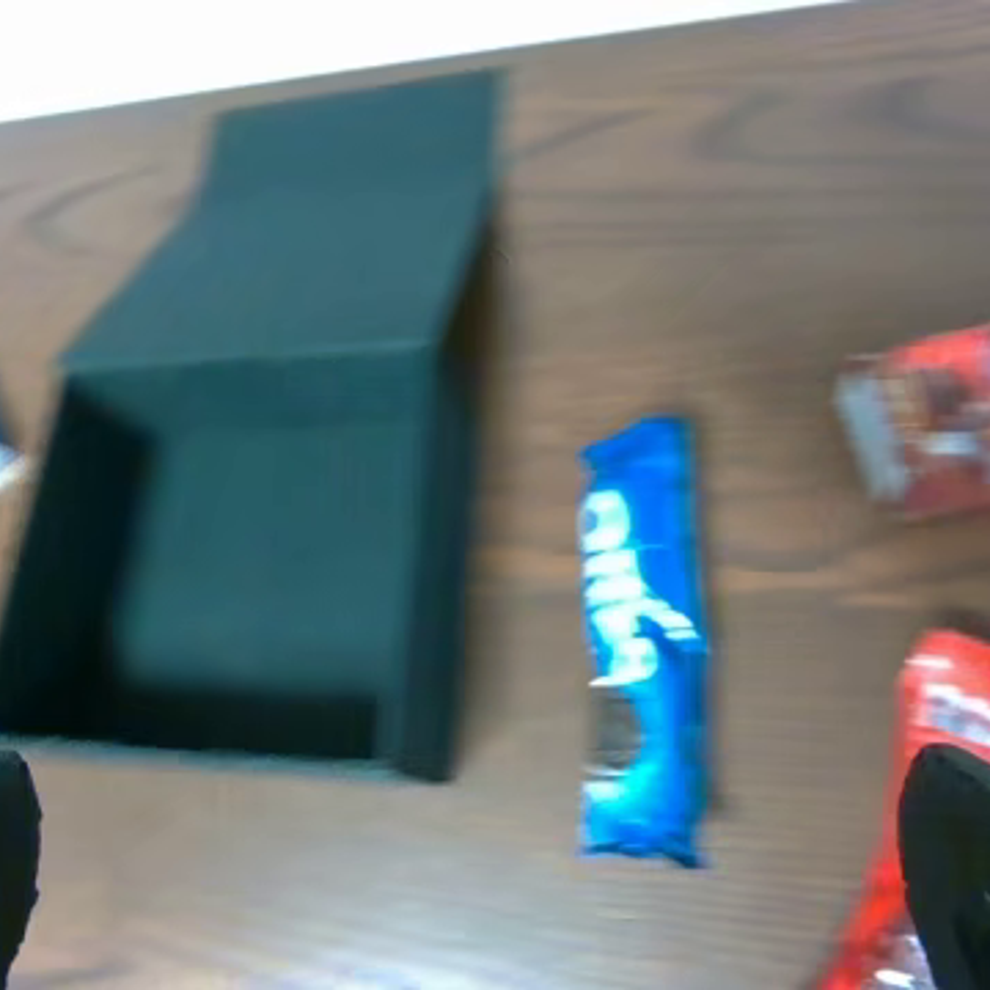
I'm wondering whether the blue Oreo pack at (644,793) is less wide than 11 cm.
A. Yes B. No
Answer: A
How long is the blue Oreo pack at (644,793)?
A. 17.6 cm B. 9.1 cm C. 64.9 cm D. 33.8 cm
Answer: A
what depth is the blue Oreo pack at (644,793) at
A. 33.3 cm B. 15.2 cm
Answer: A
